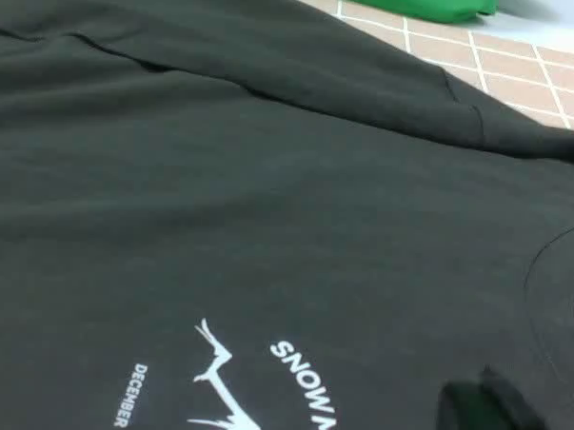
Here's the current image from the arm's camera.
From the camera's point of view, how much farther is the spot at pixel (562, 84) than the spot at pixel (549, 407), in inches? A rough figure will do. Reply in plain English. The spot at pixel (562, 84) is more remote from the camera than the spot at pixel (549, 407) by 9 in.
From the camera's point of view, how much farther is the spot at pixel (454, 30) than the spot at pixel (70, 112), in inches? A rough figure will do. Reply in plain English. The spot at pixel (454, 30) is more remote from the camera than the spot at pixel (70, 112) by 7 in.
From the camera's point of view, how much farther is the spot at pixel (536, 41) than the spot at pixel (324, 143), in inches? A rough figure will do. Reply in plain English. The spot at pixel (536, 41) is more remote from the camera than the spot at pixel (324, 143) by 6 in.
